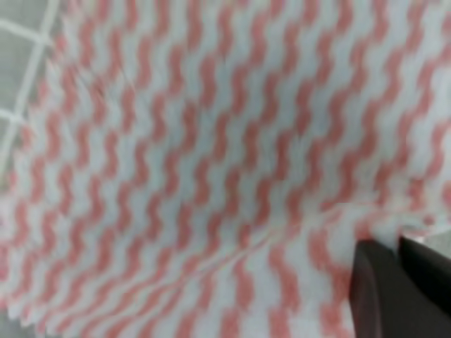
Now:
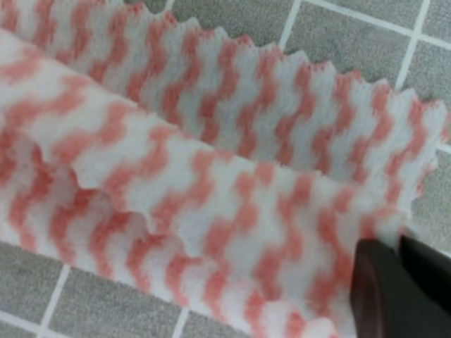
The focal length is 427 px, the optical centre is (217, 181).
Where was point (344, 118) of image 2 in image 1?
out of view
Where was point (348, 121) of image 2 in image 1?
out of view
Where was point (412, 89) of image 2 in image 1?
out of view
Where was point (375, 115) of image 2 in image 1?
out of view
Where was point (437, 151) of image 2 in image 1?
out of view
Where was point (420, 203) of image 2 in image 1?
out of view
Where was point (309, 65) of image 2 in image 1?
out of view
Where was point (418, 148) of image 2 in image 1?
out of view
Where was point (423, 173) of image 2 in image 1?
out of view
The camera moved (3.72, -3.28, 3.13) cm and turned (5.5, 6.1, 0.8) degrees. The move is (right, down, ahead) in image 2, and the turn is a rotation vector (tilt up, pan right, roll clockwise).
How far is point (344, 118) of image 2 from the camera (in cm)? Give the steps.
Match in image 1: out of view, so can't triangulate
Estimated depth ~ 16.6 cm
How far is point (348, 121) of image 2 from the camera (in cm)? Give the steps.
Match in image 1: out of view, so can't triangulate
Estimated depth ~ 16.6 cm
